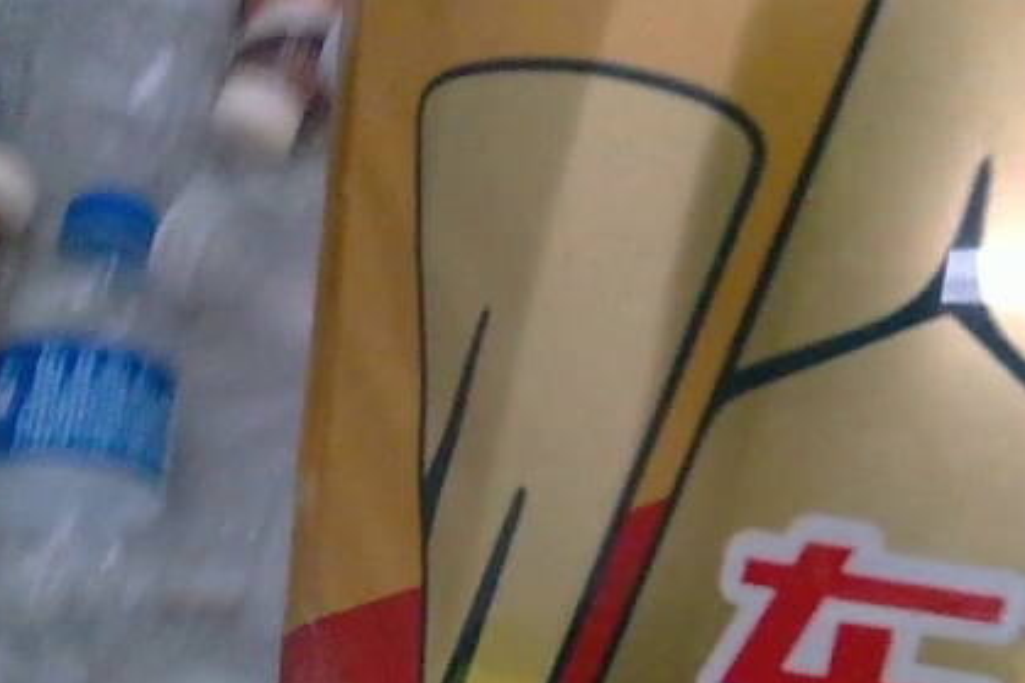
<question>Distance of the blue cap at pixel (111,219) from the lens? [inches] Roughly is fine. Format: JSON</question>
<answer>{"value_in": 13}</answer>
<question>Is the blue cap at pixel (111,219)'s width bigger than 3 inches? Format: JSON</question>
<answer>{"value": false}</answer>
